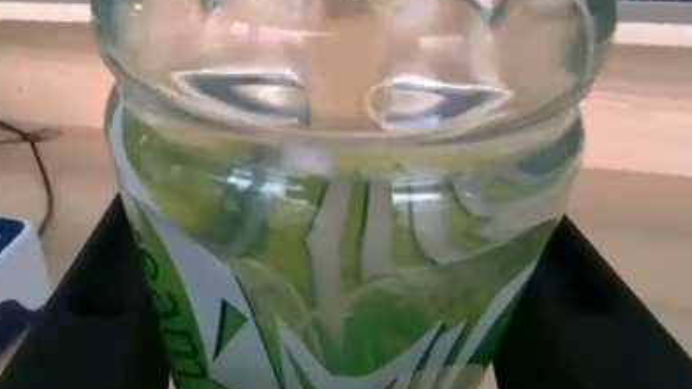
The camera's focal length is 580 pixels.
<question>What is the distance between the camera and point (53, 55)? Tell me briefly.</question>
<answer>The distance between the lens and point (53, 55) is 26.4 inches.</answer>
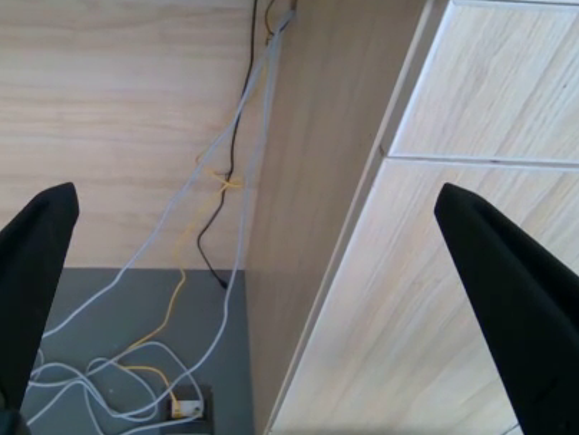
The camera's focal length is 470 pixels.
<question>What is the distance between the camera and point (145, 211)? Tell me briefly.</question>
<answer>The distance between the lens and point (145, 211) is 43.6 inches.</answer>
